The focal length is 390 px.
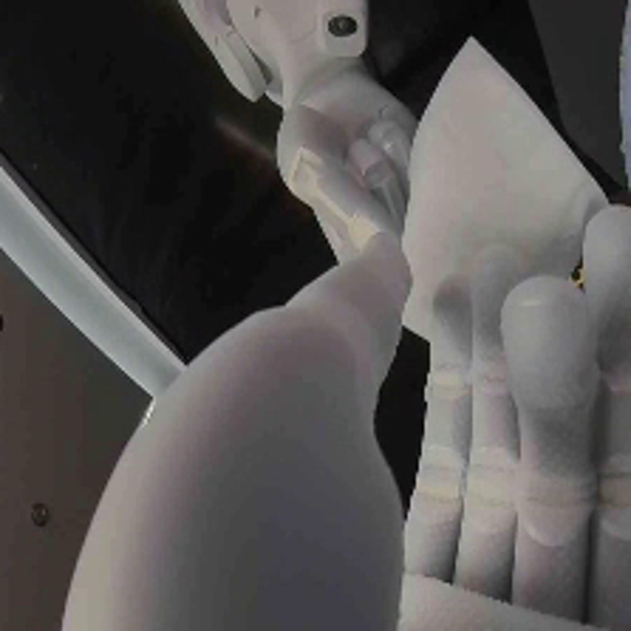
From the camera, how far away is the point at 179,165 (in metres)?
1.20

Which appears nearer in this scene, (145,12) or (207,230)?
(145,12)

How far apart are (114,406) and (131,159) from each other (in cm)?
70.7

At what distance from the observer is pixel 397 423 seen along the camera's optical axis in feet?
3.07

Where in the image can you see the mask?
(485,185)

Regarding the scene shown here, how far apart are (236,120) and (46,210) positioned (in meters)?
0.81

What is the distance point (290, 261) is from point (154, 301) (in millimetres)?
596

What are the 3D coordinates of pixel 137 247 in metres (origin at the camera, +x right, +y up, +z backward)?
(-0.667, 0.217, -1.381)

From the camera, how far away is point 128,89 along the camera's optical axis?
106.4 cm

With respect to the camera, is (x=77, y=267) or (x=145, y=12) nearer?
(x=145, y=12)

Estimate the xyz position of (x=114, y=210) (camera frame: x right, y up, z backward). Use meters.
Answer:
(-0.721, 0.316, -1.297)

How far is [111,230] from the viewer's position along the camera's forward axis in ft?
4.42

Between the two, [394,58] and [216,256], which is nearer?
[394,58]

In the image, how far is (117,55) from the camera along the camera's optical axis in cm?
100.7

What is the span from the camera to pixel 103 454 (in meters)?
1.26

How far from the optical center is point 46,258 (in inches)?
50.36

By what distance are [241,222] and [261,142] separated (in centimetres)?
24.2

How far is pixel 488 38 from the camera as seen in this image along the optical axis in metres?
0.92
